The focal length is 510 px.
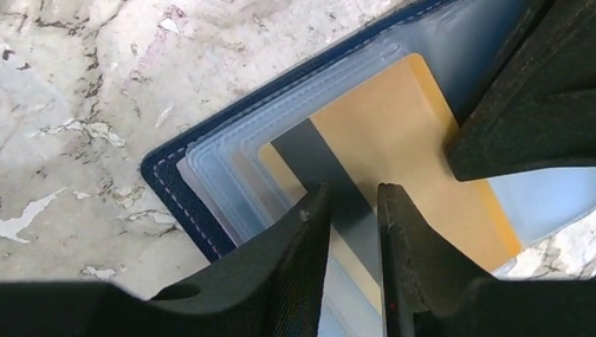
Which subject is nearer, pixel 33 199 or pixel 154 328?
pixel 154 328

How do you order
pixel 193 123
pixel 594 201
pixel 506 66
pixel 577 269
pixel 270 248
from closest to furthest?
pixel 270 248, pixel 506 66, pixel 193 123, pixel 594 201, pixel 577 269

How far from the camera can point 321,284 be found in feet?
0.425

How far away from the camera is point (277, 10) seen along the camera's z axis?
13.9 cm

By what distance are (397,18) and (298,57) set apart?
32 millimetres

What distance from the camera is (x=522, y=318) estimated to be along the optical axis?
0.031 meters

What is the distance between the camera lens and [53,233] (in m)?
0.151

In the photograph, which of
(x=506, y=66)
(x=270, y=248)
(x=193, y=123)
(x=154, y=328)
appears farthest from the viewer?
(x=193, y=123)

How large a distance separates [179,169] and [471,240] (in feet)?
0.310

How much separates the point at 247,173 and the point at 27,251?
0.201 feet

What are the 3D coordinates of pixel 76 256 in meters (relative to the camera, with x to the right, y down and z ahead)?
(-0.061, 0.024, 0.155)

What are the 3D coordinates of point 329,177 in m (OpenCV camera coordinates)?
(0.010, 0.003, 0.151)

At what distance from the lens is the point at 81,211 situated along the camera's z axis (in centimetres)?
15.0

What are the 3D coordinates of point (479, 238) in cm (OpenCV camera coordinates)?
(6.1, 2.3, 16.6)

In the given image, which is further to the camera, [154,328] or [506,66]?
[506,66]

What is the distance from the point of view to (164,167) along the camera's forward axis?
0.488 ft

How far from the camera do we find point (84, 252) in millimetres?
155

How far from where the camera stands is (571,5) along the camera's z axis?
0.106 metres

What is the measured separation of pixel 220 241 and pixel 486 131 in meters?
0.084

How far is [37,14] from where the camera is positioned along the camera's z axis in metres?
0.128

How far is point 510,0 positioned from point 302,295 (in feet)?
0.350

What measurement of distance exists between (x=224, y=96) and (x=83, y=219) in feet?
0.166

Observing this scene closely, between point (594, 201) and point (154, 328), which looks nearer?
point (154, 328)
